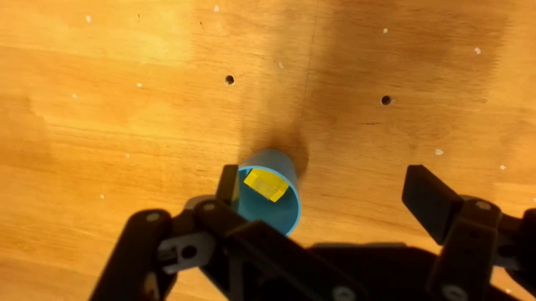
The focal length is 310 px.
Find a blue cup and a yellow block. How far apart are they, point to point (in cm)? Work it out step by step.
Blue cup: at (279, 212), depth ≈ 30.9 cm
Yellow block: at (265, 182), depth ≈ 30.2 cm
Difference across the image ≈ 3.4 cm
Depth difference = 30.9 - 30.2 = 0.7 cm
Total distance = sqrt(difference across the image^2 + depth difference^2) = sqrt(3.4^2 + 0.7^2) = 3.5 cm
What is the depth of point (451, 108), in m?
0.30
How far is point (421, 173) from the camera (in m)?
0.15
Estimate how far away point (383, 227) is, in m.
0.35
